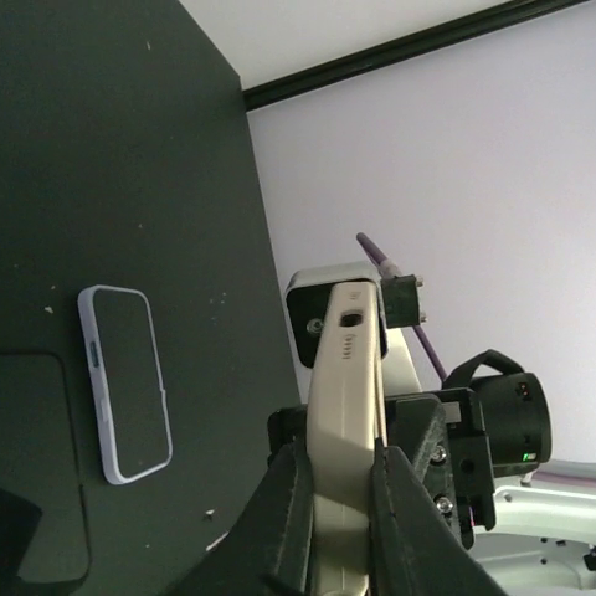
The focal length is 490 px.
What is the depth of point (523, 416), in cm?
29.7
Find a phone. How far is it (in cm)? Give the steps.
Location: (133, 427)
Opposite edges: (112, 287), (141, 477)
Apparent size = sqrt((141 - 112)^2 + (477 - 287)^2) = 192 px
Physical size: about 15.0 cm
Distance from the camera = focal length * physical size / apparent size = 490 * 15.0 / 192 = 38.3 cm
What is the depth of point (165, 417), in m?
0.42
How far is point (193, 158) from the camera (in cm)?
61.3
